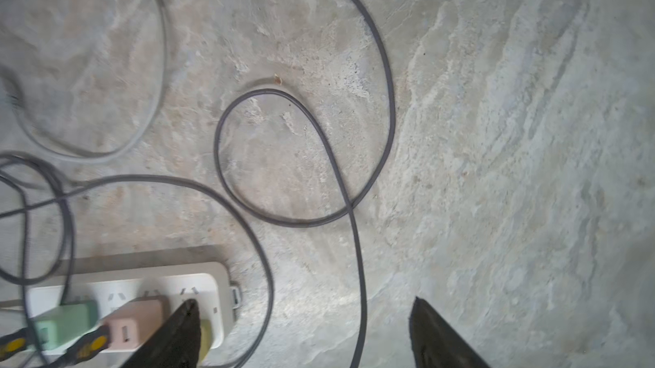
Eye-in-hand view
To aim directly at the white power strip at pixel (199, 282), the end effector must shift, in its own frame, down.
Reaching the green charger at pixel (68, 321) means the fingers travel 228 mm left, 167 mm down and 107 mm forward.
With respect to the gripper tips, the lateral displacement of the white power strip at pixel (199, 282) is 102 mm left.
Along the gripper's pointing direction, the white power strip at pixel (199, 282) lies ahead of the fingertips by 130 mm.
